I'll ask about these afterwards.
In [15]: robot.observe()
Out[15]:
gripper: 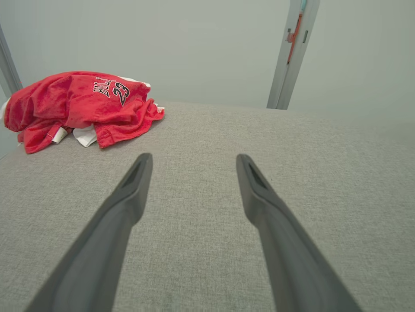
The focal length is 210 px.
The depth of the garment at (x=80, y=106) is 28.8 centimeters.
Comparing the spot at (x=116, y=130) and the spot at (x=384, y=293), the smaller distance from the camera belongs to the spot at (x=384, y=293).
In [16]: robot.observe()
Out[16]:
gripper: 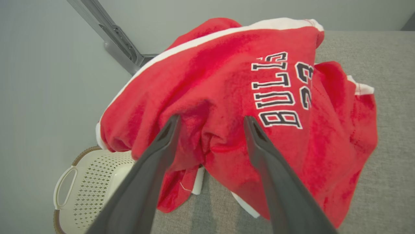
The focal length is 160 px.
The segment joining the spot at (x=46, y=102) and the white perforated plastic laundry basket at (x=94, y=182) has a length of 29.2 centimeters.
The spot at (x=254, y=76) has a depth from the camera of 11.2 centimeters.
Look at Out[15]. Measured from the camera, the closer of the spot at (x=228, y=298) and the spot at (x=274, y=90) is the spot at (x=228, y=298).
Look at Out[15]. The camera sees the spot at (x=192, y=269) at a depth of 18.1 centimeters.
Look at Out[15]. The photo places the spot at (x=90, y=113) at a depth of 28.5 centimeters.
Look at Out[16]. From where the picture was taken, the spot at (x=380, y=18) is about 38.0 centimeters away.
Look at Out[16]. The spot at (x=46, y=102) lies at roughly 40.8 centimeters from the camera.
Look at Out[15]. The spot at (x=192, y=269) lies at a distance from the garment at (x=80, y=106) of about 26.3 centimeters.
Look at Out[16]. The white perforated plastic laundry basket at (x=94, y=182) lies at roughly 52.4 centimeters from the camera.
